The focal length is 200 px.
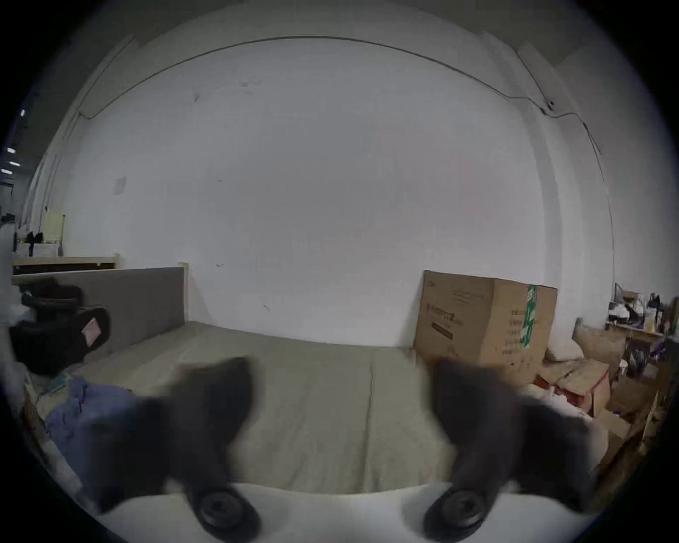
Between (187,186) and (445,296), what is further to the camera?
(187,186)

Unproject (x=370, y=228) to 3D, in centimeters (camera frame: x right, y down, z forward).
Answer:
(18.3, -25.3, 114.6)

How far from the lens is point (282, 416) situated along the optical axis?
484 millimetres

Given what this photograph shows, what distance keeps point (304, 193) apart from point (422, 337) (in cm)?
109.4

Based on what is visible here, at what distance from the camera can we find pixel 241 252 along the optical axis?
1.108m

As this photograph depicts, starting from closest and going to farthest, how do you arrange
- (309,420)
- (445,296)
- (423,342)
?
(309,420)
(445,296)
(423,342)

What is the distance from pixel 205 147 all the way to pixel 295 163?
724 mm

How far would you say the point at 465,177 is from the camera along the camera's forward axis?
3.776ft

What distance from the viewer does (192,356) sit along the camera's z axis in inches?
26.98

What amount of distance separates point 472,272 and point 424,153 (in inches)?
34.51

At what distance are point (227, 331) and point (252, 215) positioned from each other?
71.9 centimetres

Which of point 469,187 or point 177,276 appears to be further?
point 469,187

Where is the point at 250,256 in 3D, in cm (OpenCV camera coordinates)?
(-52.6, -9.2, 111.3)

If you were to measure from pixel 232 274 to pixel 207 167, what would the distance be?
773 mm

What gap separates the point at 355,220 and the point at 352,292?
1.369 feet

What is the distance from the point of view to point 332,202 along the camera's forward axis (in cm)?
112.8

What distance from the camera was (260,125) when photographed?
1.069 m

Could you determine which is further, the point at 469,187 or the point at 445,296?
the point at 469,187

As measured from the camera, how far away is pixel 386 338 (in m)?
1.179

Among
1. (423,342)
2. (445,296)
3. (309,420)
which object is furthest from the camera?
(423,342)

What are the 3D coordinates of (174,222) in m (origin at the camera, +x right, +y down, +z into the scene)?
(-1.141, -0.340, 1.058)

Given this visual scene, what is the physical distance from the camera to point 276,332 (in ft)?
3.735

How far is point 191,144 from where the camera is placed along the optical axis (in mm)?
1034
